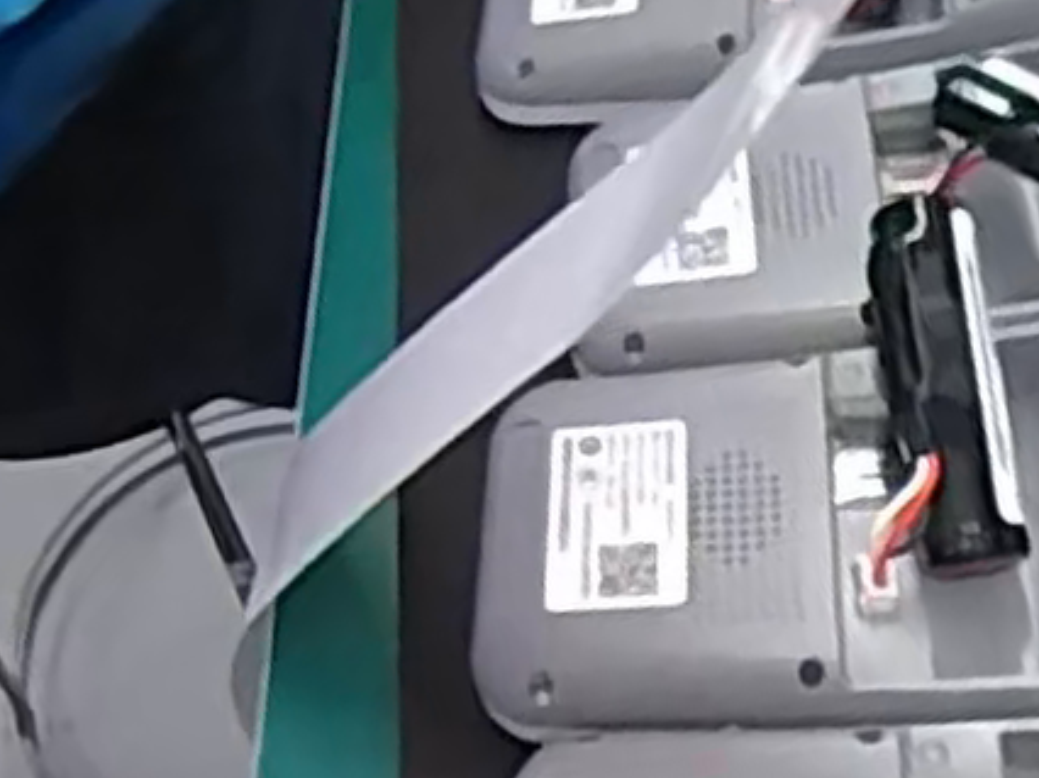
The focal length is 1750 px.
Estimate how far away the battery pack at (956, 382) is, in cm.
30.8
